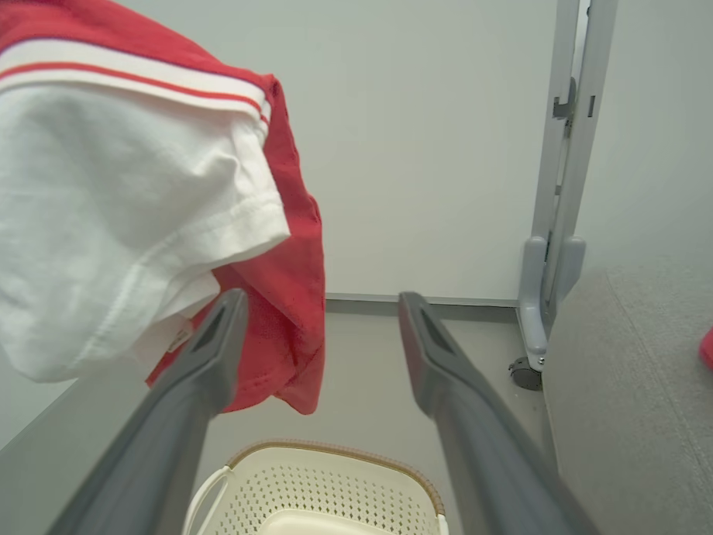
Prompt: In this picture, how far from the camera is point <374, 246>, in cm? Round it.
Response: 90 centimeters

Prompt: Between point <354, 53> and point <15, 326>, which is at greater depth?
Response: point <354, 53>

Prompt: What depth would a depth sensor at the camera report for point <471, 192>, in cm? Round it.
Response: 80 centimeters

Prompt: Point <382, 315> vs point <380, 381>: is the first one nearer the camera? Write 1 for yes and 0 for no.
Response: 0

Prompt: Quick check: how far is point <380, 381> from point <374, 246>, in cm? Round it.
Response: 30 centimeters

